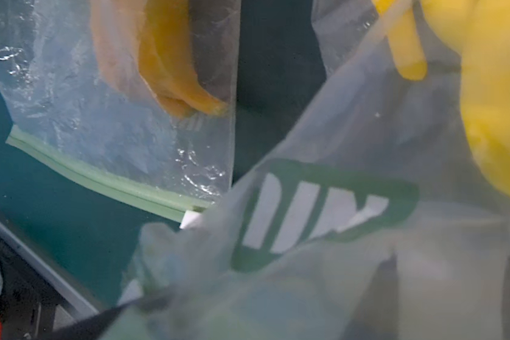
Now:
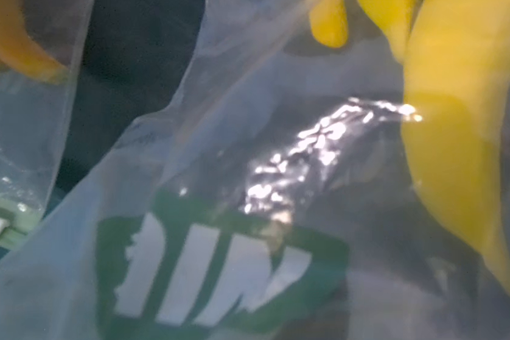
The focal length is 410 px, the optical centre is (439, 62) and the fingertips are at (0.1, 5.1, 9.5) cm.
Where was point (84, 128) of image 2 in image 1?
[245, 145]
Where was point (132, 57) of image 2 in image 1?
[266, 86]
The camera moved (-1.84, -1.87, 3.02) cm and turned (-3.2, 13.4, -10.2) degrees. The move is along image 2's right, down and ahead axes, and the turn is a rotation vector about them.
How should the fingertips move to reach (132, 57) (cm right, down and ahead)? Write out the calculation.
In image 1: (266, 86)
Lens distortion: small
Corrected for the turn = (266, 86) rotated by (3.2, -13.4, 10.2) degrees = (139, 20)
Disparity in y = 20 − 57 = -37 px
Pixels from centre = 20 − 62 = -42 px
Depth = (focal length × move down − pixels from centre × move ahead) ÷ disparity = (410 × (-1.87) − (-42) × 3.02) ÷ (-37) = (-766.7 − (-126.84)) ÷ (-37) = -639.86 ÷ (-37) = 17.3 cm
Right of the camera = (x − centre x) × depth ÷ focal length = (132 − 439) × 17.3 ÷ 410 = -13.0 cm
Down from the camera = (y − centre y) × depth ÷ focal length = (57 − 62) × 17.3 ÷ 410 = -0.2 cm
From the fingertips = (right, down, depth) − fingertips = (-13.0, -0.2, 17.3) − (0.1, 5.1, 9.5) = (-13.1, -5.3, 7.8) cm
Would closing now pinch that exact spot? no
